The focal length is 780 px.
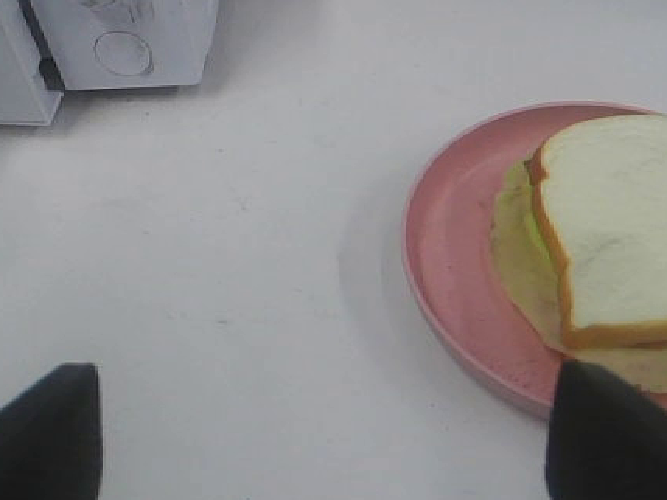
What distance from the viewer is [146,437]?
0.384 m

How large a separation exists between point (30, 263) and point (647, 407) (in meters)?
0.411

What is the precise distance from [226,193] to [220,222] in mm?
24

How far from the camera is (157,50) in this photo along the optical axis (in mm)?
491

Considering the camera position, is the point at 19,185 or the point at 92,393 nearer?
the point at 92,393

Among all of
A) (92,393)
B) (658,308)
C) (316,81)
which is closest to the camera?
(92,393)

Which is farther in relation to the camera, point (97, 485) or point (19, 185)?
point (19, 185)

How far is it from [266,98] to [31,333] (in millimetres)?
218

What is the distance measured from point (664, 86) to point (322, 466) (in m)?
0.346

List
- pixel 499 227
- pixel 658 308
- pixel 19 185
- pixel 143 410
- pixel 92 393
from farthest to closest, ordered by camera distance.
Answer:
pixel 19 185 > pixel 499 227 > pixel 143 410 > pixel 658 308 > pixel 92 393

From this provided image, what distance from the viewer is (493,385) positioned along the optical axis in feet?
1.227

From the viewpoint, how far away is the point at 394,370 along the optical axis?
39.9cm

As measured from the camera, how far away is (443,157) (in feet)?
1.471

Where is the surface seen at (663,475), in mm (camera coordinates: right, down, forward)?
(37, 25, 89)

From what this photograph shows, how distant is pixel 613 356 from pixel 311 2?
36.1 centimetres

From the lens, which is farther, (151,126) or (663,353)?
(151,126)

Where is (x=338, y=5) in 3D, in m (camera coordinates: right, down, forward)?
(0.004, -0.189, 0.591)

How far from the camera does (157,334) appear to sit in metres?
0.419

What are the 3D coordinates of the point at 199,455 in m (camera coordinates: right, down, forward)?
(-0.064, 0.098, 0.376)

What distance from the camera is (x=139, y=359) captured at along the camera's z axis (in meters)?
0.410

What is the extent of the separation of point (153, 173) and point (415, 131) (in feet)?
0.563

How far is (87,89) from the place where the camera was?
0.542 metres

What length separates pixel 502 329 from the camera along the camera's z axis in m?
0.402
